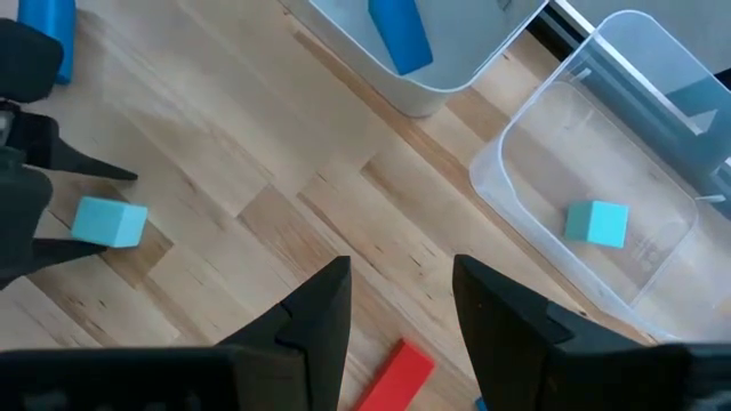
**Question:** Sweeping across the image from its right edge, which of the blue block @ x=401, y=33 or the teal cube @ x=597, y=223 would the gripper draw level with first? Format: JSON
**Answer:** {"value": "the teal cube"}

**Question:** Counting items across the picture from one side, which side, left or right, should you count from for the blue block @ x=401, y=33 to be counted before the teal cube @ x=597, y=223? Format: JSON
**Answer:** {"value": "left"}

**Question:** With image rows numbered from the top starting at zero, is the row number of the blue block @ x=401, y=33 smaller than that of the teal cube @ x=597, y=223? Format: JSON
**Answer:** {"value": "yes"}

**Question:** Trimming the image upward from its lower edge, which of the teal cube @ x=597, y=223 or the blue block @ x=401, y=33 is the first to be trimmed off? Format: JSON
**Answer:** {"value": "the teal cube"}

